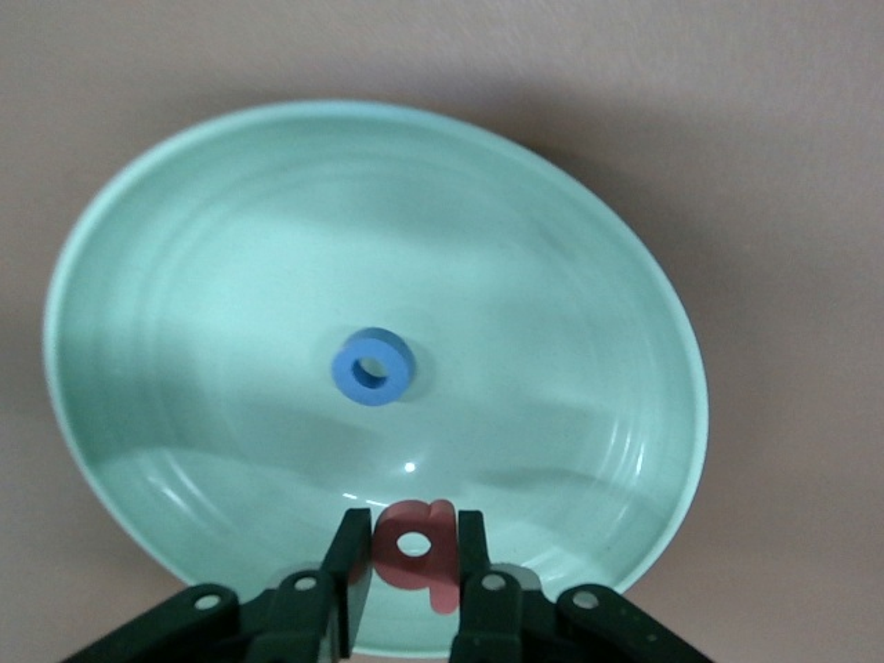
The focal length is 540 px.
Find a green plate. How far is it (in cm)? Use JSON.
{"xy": [283, 228], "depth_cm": 15.1}
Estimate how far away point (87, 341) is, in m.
0.157
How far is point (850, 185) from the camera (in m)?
0.143
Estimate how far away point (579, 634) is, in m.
0.101
